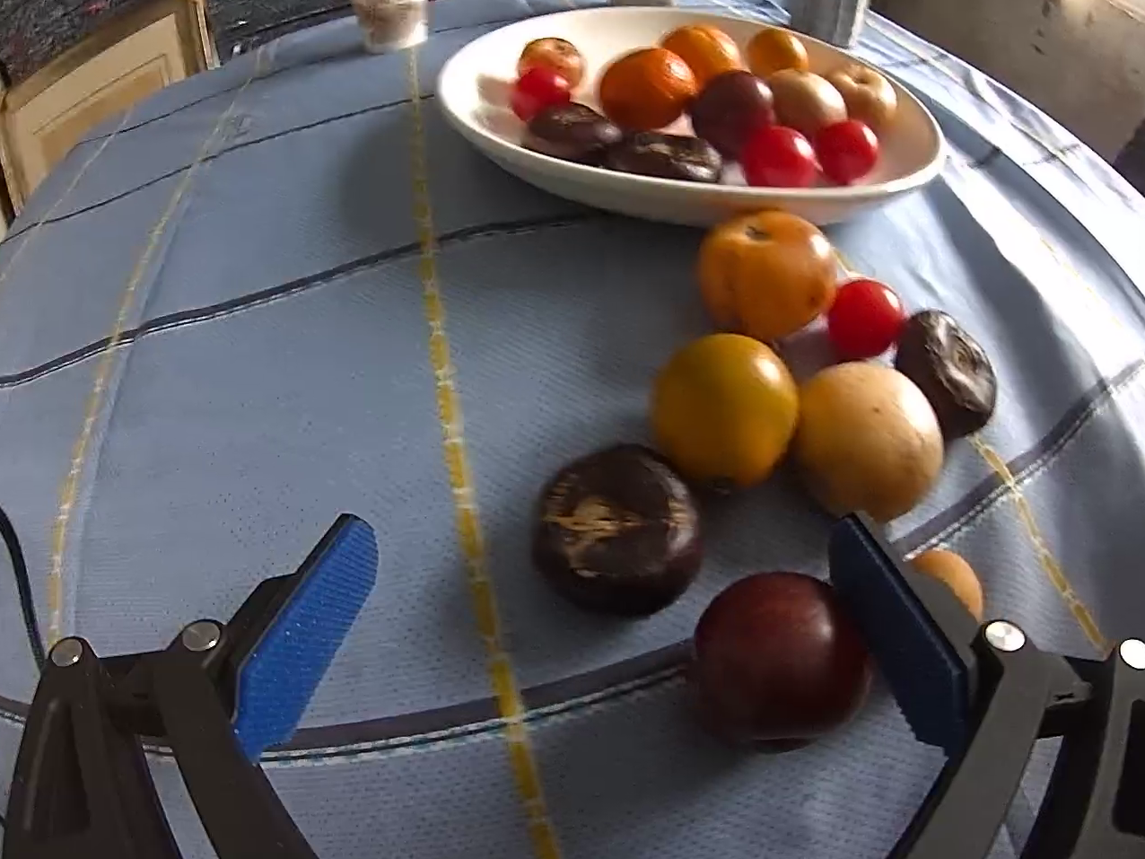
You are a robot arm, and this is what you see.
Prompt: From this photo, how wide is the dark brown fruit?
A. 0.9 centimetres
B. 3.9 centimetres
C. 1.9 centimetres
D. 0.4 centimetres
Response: B

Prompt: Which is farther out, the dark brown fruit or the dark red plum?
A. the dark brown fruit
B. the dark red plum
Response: A

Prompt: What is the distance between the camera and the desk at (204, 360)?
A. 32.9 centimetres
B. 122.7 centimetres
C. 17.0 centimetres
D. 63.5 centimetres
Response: C

